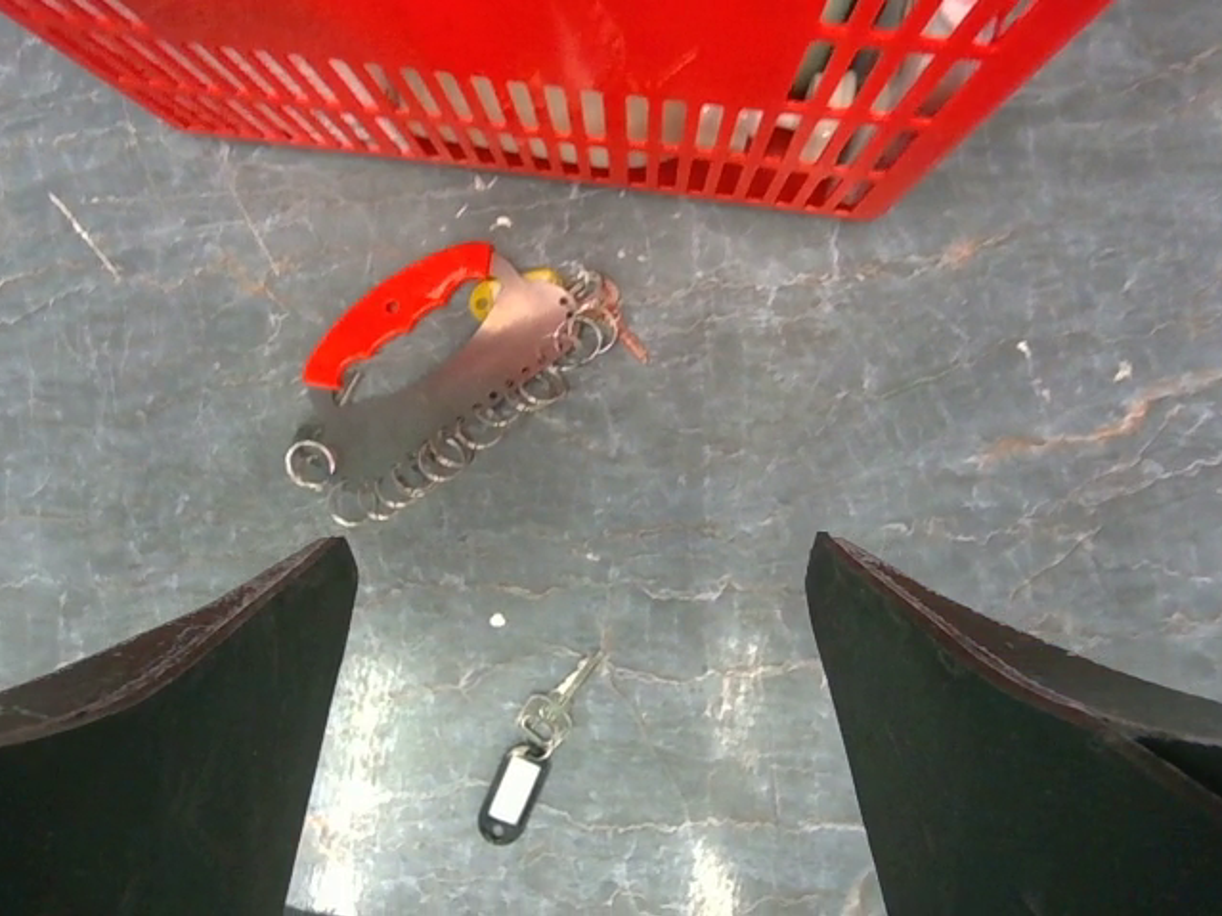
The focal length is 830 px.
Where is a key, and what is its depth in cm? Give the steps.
Pixel: (544, 716)
Edges: (530, 739), (596, 652)
Size in the image = √((596 − 530)² + (739 − 652)²) = 109 px
True size ≈ 5.2 cm
Distance = focal length × true size / size in the image = 830 × 5.2 / 109 = 39.6 cm
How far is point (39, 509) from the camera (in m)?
0.43
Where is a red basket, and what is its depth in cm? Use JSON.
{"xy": [775, 104], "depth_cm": 30.3}
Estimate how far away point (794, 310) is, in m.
0.41
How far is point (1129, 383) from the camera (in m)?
0.40
